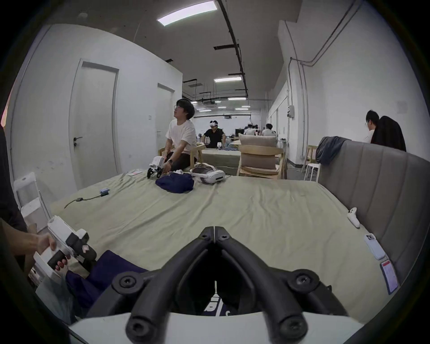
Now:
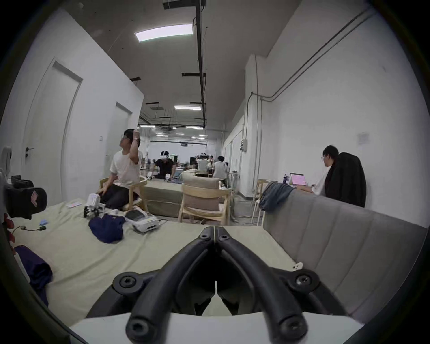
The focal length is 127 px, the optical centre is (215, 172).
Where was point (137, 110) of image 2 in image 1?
[179, 88]
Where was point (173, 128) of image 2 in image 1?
[215, 102]
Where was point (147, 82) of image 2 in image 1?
[180, 63]
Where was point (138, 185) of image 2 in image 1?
[197, 149]
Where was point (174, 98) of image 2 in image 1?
[211, 73]
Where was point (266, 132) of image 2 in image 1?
[311, 97]
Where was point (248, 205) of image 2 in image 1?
[298, 172]
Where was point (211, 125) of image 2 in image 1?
[254, 95]
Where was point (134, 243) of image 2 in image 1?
[205, 191]
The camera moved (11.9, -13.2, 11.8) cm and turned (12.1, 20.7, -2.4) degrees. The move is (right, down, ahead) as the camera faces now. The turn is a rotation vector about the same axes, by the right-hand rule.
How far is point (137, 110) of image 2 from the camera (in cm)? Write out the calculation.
In image 1: (179, 88)
Lens distortion: too large to triangulate
Estimated depth ≈ 314.7 cm
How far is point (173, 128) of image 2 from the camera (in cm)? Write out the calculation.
In image 1: (215, 102)
Lens distortion: too large to triangulate
Estimated depth ≈ 762.0 cm
